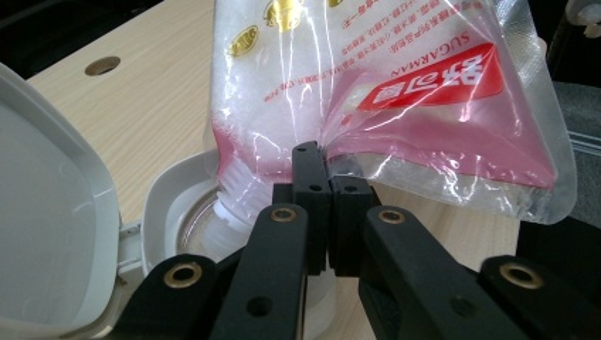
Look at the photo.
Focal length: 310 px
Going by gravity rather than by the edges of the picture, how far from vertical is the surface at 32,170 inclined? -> 8 deg
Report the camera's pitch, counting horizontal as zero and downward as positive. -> 50 deg
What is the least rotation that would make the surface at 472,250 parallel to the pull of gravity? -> 90 deg
